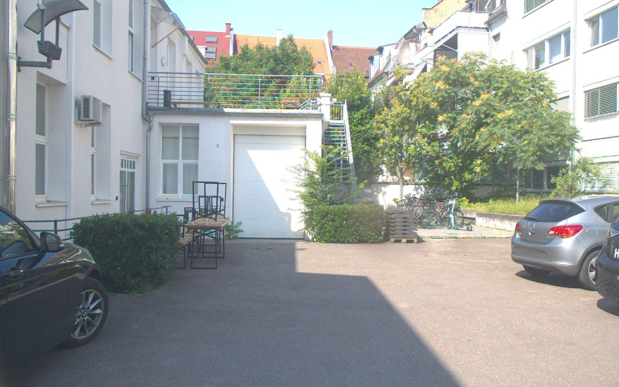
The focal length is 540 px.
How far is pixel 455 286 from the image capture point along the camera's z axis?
8651 mm

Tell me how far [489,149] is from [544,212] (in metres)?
17.9

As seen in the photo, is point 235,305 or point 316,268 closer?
point 235,305

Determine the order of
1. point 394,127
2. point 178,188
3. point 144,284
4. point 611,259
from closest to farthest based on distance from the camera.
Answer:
point 611,259, point 144,284, point 178,188, point 394,127

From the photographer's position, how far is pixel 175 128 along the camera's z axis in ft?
59.4

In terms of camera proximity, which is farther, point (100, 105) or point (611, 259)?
point (100, 105)

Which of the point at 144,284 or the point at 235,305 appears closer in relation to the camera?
the point at 235,305

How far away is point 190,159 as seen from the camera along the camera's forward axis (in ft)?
60.0

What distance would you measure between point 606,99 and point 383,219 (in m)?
15.1

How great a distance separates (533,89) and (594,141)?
337 centimetres

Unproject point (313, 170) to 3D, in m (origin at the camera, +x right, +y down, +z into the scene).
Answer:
(0.14, -0.73, 17.66)

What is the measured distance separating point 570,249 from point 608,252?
4.61ft

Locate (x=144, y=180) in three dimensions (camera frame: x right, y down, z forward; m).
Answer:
(-5.34, -0.41, 17.46)

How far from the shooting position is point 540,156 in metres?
25.5

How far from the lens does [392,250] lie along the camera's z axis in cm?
1401

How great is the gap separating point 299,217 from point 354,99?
12308 millimetres

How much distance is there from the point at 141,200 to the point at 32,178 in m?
7.25

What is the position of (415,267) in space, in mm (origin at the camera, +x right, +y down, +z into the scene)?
(2143, 1425, 10915)

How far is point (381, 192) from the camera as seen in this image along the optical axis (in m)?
29.1

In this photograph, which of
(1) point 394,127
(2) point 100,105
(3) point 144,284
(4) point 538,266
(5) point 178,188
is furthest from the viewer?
(1) point 394,127

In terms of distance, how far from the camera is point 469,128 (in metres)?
23.6

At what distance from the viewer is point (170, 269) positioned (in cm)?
827

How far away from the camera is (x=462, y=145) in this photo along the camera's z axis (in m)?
24.0
